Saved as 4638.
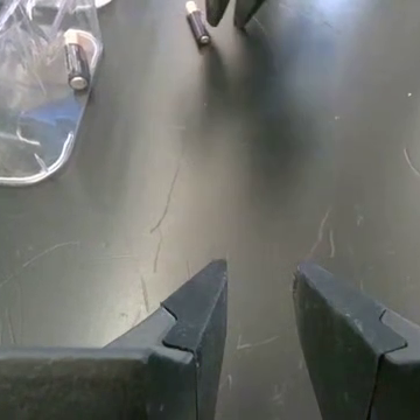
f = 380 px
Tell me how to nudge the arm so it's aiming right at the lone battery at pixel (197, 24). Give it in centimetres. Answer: Left by 3.4 centimeters; up by 9.6 centimeters.
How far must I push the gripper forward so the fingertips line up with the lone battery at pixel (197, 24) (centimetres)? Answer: Approximately 24.3 centimeters.
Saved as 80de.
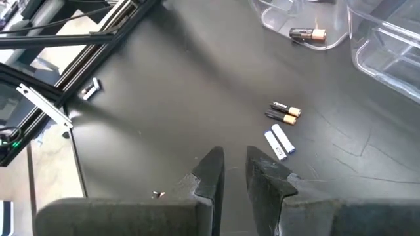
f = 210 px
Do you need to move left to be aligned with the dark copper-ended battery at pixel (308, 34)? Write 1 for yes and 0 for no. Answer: 0
